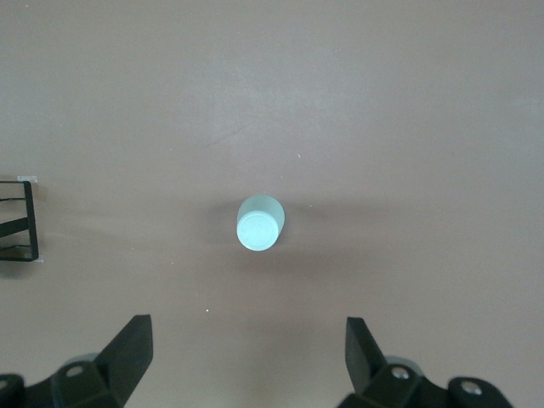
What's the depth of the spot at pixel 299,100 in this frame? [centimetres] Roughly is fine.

49 centimetres

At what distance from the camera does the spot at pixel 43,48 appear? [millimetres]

485 millimetres

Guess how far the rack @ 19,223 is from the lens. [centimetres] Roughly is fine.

50 centimetres

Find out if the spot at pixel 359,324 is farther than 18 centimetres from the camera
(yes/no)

No

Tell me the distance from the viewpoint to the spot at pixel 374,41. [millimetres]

476 millimetres

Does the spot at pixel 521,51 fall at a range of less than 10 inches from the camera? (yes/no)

No

